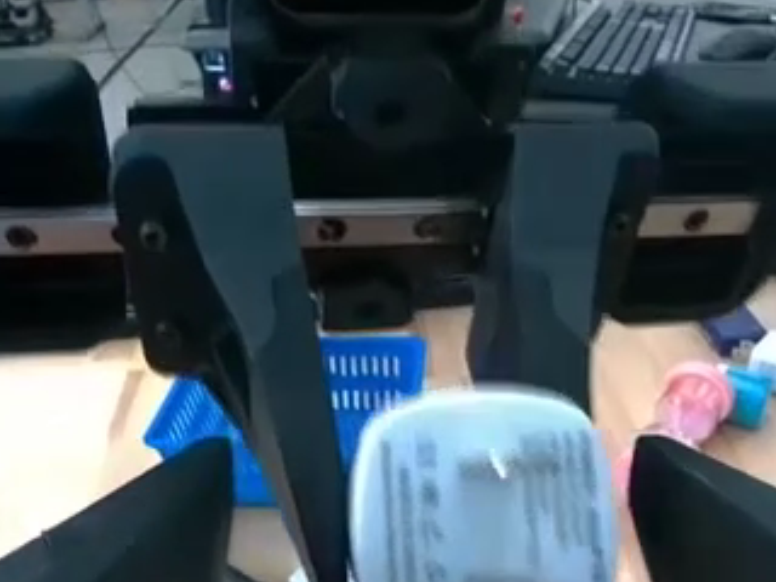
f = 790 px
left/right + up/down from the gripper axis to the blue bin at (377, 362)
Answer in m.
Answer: 0.004 m to the left, 0.142 m down
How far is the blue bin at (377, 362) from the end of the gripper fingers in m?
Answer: roughly 0.409 m
